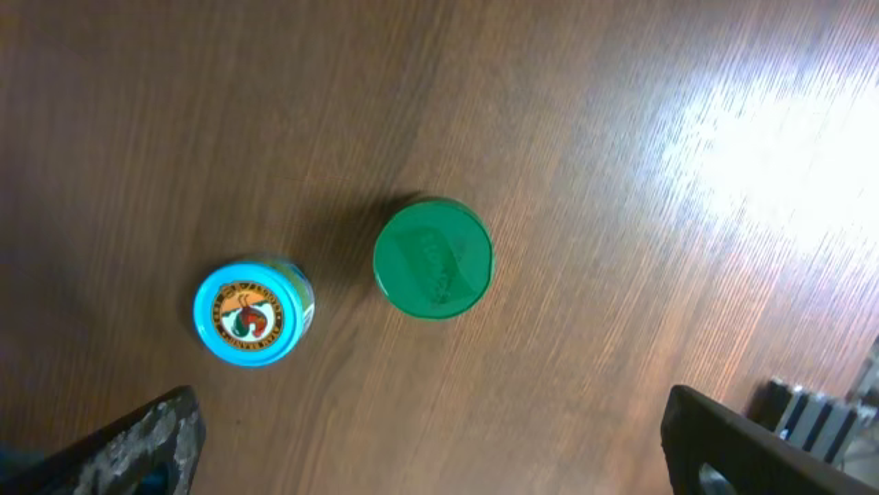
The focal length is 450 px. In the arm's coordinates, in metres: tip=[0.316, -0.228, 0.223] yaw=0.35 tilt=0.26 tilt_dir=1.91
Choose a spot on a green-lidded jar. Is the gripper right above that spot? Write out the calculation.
Green-lidded jar: at (434, 253)
Going straight down, the gripper lands at: (436, 265)
Error right in the image ≈ -0.001 m
Error up in the image ≈ 0.007 m
Image right, in the arm's axes = (cos(yaw), sin(yaw)) = (cos(0.35), sin(0.35)) = (0.939, 0.343)
Image up, in the arm's axes = (-sin(yaw), cos(yaw)) = (-0.343, 0.939)
Move = error right · image right + error up · image up = -0.001 · (0.939, 0.343) + 0.007 · (-0.343, 0.939) = (-0.003, 0.006) m
New position = tip + move = (0.316, -0.228) + (-0.003, 0.006) = (0.313, -0.222) m
Distance to move = √((-0.003)² + 0.006²) = 0.007 m
Lined up (within 0.02 m)? 0.007 < 0.02, so yes
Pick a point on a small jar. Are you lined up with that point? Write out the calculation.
Small jar: at (254, 296)
Going straight down, the gripper lands at: (436, 265)
Error right in the image ≈ -0.121 m
Error up in the image ≈ -0.033 m
Image right, in the arm's axes = (cos(yaw), sin(yaw)) = (cos(0.35), sin(0.35)) = (0.939, 0.343)
Image up, in the arm's axes = (-sin(yaw), cos(yaw)) = (-0.343, 0.939)
Move = error right · image right + error up · image up = -0.121 · (0.939, 0.343) + (-0.033) · (-0.343, 0.939) = (-0.102, -0.072) m
New position = tip + move = (0.316, -0.228) + (-0.102, -0.072) = (0.214, -0.300) m
Distance to move = √((-0.102)² + (-0.072)²) = 0.125 m
Lined up (within 0.02 m)? 0.125 ≥ 0.02, so no
